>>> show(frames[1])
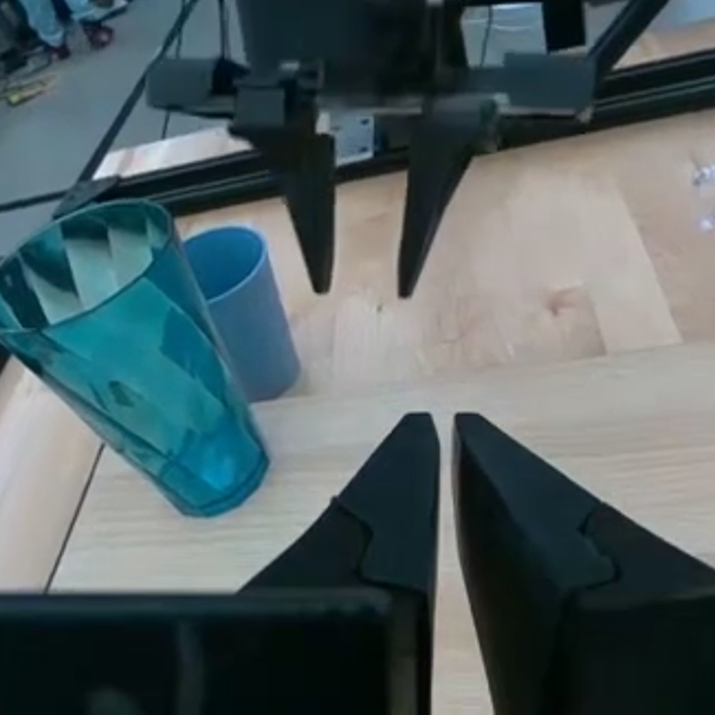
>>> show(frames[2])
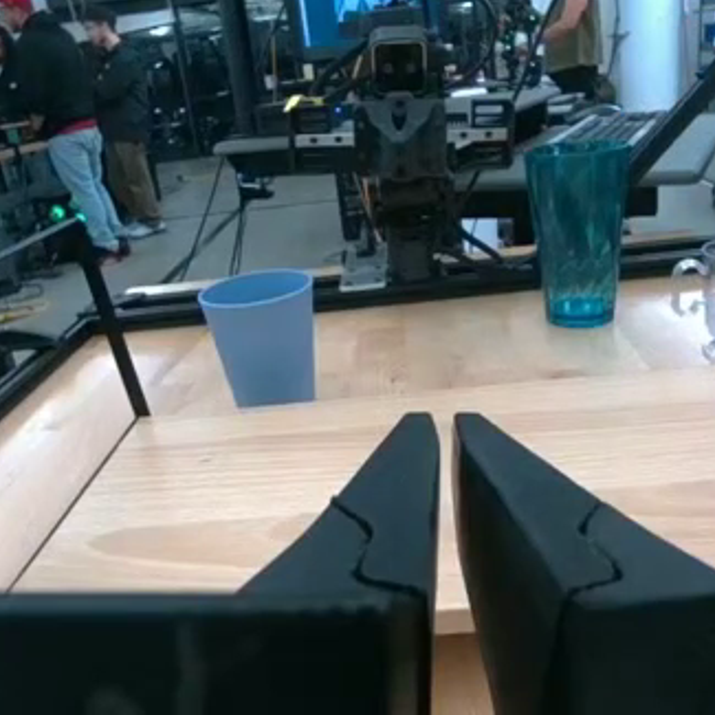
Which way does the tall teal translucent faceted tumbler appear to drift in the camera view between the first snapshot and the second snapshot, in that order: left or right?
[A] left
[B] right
[B] right
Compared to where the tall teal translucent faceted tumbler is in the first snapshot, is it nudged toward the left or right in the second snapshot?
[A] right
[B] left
[A] right
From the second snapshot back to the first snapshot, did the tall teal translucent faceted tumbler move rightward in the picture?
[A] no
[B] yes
[A] no
